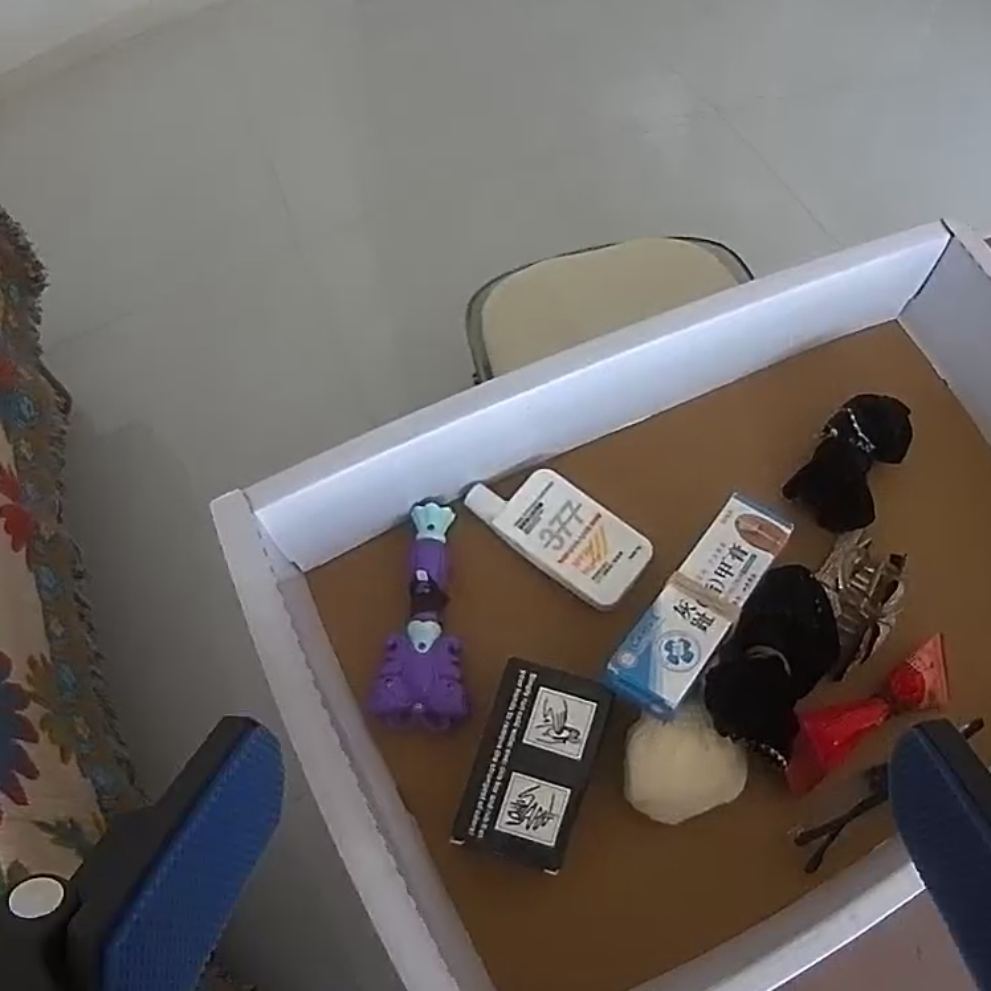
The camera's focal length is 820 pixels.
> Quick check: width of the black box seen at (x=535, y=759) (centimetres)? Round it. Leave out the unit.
6
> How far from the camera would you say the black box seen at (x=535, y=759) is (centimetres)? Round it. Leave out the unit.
40
